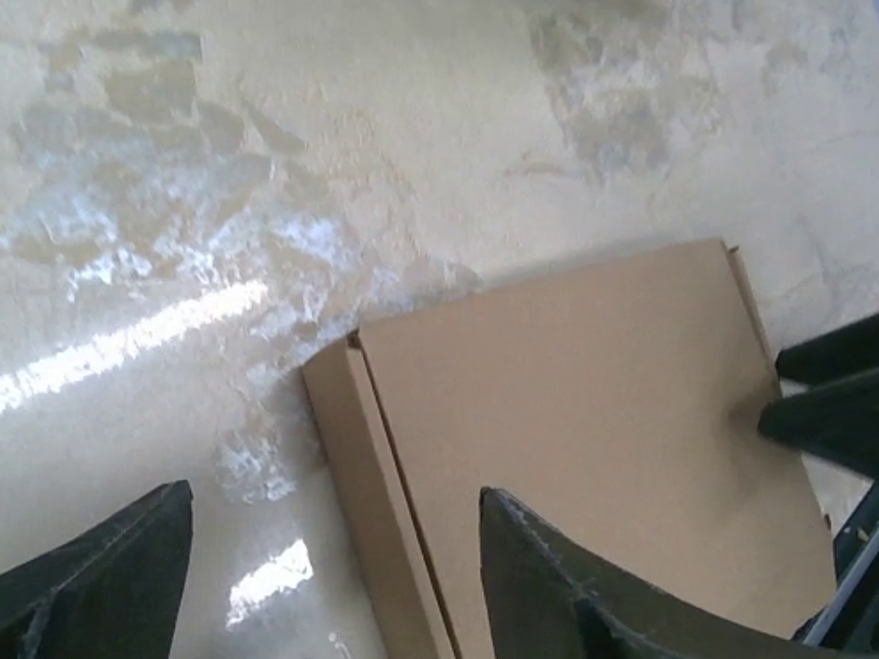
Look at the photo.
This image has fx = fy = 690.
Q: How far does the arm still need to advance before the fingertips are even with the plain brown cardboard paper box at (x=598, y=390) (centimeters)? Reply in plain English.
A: Along the gripper's pointing direction, the plain brown cardboard paper box at (x=598, y=390) lies ahead of the fingertips by 7.4 cm.
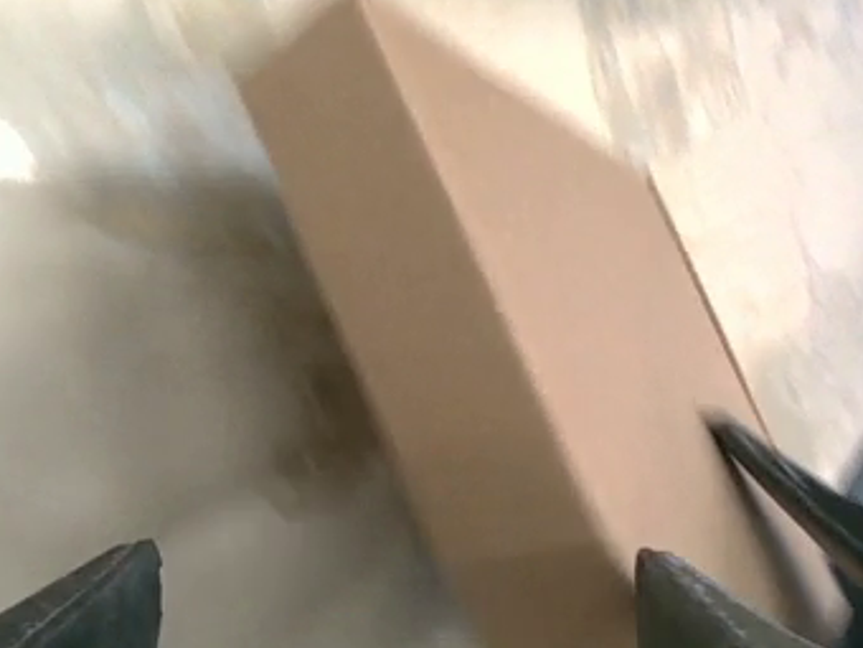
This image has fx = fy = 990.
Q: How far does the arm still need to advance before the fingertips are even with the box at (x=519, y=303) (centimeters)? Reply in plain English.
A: Along the gripper's pointing direction, the box at (x=519, y=303) lies ahead of the fingertips by 4.5 cm.
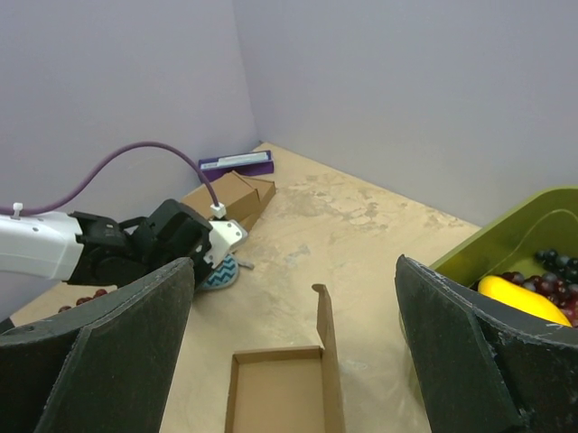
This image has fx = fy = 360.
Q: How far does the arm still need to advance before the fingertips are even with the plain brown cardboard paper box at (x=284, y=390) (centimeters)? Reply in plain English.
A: Along the gripper's pointing direction, the plain brown cardboard paper box at (x=284, y=390) lies ahead of the fingertips by 5.8 cm.
